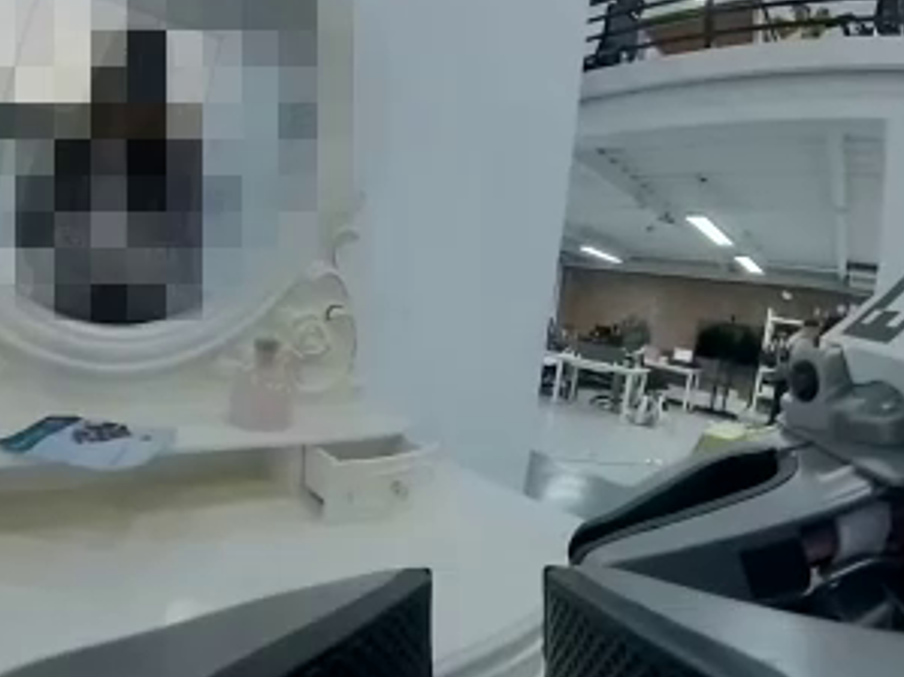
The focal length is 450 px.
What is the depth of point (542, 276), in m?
1.091
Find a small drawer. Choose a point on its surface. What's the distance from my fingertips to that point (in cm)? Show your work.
Where the fingertips would meet: pixel (530, 552), depth ≈ 11.0 cm
Small drawer: pixel (361, 482), depth ≈ 49.4 cm
Forward = object depth - fingertip depth = 49.4 - 11.0 = 38.4 cm
Right of the fingertips ≈ -16.5 cm
Down from the fingertips ≈ 10.4 cm
Straight-line distance = √(forward² + right² + down²) = √(38.4² + (-16.5)² + 10.4²) = 43.1 cm
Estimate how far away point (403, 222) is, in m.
0.724
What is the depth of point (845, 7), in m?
2.315
